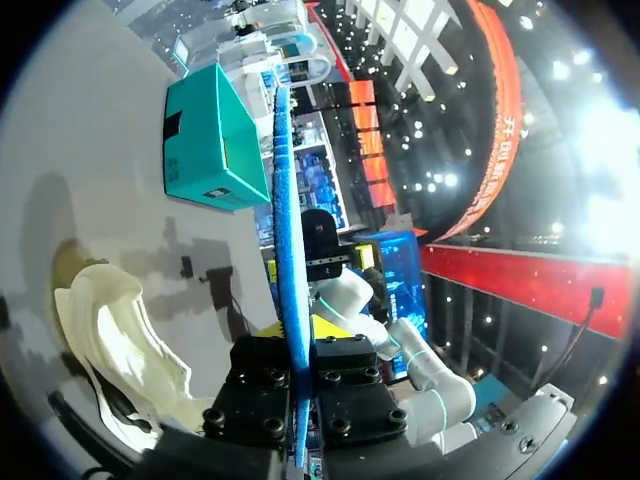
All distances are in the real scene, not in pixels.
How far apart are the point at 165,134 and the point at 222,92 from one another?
212 millimetres

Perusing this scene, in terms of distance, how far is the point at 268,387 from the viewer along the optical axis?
0.061 meters

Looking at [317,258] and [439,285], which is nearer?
[317,258]

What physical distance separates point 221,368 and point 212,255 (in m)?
0.280

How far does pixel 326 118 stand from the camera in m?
5.550

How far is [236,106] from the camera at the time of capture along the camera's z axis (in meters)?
0.518

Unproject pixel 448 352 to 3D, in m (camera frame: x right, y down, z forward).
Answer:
(4.141, 3.467, 4.833)

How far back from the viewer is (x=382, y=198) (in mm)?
5878

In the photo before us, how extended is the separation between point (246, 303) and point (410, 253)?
2486 mm

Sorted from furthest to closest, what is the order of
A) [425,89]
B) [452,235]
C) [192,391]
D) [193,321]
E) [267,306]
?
[452,235], [425,89], [267,306], [193,321], [192,391]

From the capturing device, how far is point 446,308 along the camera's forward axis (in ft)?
16.555

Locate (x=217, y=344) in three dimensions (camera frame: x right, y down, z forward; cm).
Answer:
(-21.8, 23.8, 40.3)

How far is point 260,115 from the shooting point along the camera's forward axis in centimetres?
411.2

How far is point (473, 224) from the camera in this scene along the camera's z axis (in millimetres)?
3901

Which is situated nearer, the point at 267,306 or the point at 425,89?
the point at 267,306

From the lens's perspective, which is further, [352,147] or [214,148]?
[352,147]

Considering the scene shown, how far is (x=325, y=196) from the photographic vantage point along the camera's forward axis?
19.528 feet

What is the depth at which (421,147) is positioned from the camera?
4743mm

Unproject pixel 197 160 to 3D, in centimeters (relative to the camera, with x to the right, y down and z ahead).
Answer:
(-21.4, -14.6, 33.0)

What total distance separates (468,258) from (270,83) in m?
5.929

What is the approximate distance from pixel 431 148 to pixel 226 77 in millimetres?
5478

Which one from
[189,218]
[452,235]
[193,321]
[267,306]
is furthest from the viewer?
[452,235]

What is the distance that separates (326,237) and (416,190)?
5.951 m
